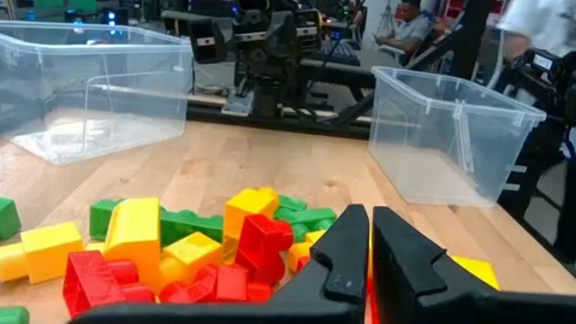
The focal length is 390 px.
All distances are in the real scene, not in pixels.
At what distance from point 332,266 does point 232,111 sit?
0.723 m

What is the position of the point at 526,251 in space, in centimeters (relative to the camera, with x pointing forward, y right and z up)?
(46.2, 30.0, -11.3)

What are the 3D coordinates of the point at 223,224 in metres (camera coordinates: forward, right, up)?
(0.387, -0.062, -0.061)

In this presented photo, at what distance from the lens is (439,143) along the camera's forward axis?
20.31 inches

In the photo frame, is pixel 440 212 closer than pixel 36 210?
No

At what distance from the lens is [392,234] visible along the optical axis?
0.296 ft

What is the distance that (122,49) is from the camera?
527 mm

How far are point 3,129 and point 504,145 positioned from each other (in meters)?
0.705

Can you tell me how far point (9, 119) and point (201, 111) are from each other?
0.977 feet

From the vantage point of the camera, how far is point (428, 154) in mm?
523

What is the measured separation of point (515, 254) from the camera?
0.450 metres

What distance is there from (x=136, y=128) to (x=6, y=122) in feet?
0.532

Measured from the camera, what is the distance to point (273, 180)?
0.569m

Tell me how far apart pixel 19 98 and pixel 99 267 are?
1.189ft

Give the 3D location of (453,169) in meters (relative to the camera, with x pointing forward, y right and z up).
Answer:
(0.535, 0.237, -0.010)

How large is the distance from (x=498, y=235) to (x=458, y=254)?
0.096 m

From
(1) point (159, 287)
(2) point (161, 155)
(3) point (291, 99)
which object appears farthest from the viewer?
(3) point (291, 99)

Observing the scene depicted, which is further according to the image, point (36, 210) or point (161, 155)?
point (161, 155)

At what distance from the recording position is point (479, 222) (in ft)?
1.699

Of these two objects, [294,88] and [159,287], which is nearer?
[159,287]

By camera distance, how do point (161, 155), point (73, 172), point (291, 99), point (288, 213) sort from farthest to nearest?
point (291, 99) > point (161, 155) > point (73, 172) > point (288, 213)

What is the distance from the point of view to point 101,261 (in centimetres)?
27.1

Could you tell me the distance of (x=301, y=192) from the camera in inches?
21.40
